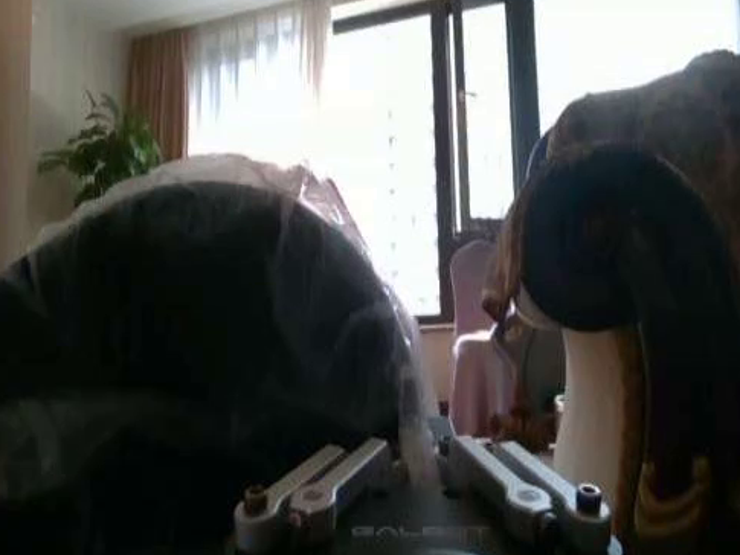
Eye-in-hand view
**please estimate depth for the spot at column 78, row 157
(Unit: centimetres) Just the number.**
313.9

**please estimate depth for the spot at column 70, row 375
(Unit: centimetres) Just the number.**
22.0

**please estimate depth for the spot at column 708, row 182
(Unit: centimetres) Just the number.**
114.4

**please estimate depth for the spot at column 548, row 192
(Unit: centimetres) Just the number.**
73.7

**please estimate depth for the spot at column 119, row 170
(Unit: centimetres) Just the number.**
305.9

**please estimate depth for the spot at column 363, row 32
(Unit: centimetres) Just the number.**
380.5

